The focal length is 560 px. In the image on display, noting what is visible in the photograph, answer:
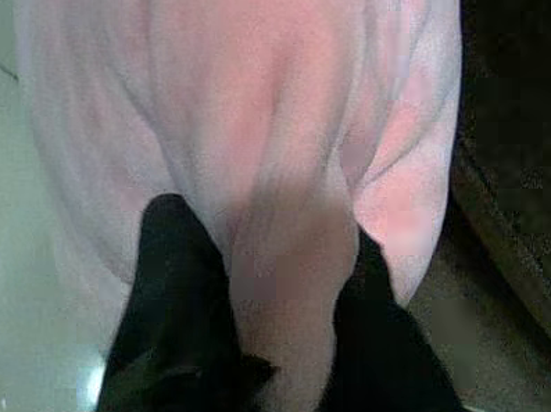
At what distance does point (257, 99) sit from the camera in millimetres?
65

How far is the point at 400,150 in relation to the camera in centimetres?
10.6

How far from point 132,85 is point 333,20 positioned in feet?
0.13

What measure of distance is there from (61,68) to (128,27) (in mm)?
40

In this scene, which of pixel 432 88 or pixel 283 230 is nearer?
pixel 283 230

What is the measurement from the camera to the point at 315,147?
0.06 m

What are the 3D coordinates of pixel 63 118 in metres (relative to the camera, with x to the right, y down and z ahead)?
(-0.048, -0.020, 0.123)

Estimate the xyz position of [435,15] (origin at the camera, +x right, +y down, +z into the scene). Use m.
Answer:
(0.029, -0.035, 0.107)

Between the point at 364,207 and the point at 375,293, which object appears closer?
the point at 375,293

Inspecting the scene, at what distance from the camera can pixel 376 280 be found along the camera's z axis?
0.07 metres

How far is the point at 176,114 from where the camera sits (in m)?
0.07

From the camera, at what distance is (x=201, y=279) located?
0.208ft

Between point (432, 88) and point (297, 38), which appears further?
point (432, 88)

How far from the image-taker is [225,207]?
2.60 inches

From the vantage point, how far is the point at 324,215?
0.06 m

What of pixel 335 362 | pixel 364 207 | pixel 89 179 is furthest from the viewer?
pixel 89 179

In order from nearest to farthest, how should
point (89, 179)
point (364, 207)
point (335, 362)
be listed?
1. point (335, 362)
2. point (364, 207)
3. point (89, 179)

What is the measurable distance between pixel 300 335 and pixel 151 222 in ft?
0.09

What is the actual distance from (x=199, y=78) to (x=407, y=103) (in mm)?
47

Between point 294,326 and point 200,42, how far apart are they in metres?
0.04

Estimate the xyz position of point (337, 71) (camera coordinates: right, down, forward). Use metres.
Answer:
(0.007, -0.016, 0.066)

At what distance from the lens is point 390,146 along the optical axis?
0.332 ft
